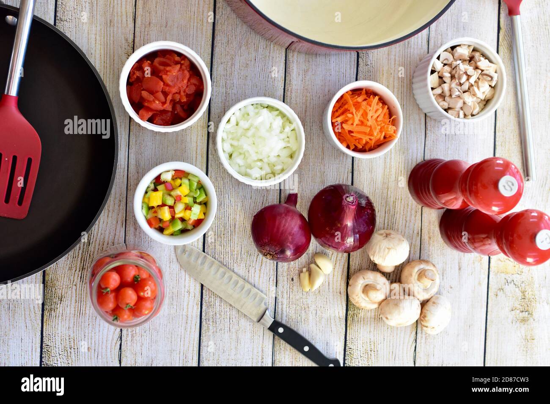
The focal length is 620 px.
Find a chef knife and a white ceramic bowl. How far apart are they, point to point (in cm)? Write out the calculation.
Chef knife: pixel (245, 299), depth ≈ 68.2 cm
White ceramic bowl: pixel (427, 89), depth ≈ 67.5 cm
Difference across the image ≈ 30.6 cm
Depth difference = 68.2 - 67.5 = 0.7 cm
Straight-line distance = √(difference across the image² + depth difference²) = √(30.6² + 0.7²) = 30.6 cm
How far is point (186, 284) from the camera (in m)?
0.684
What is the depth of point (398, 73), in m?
0.704
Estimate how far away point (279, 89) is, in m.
0.690
